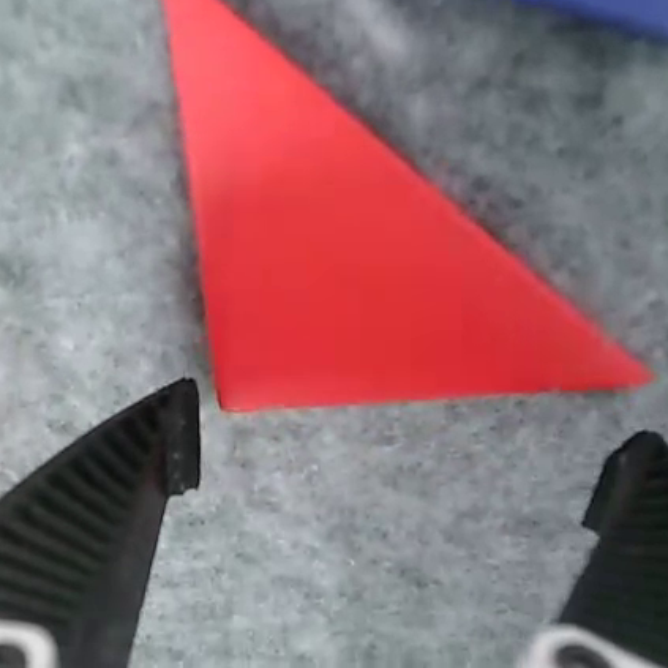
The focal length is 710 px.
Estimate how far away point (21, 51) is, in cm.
10.8
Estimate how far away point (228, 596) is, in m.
0.14
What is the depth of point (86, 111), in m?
0.11
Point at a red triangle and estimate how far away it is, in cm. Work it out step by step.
Pixel: (354, 288)
Edges: (218, 390), (410, 168)
Span in the image = sqrt((410 - 218)^2 + (390 - 168)^2) = 294 px
Physical span ≈ 4.8 cm
Distance from the camera = focal length * physical span / span in the image = 710 * 4.8 / 294 = 11.6 cm
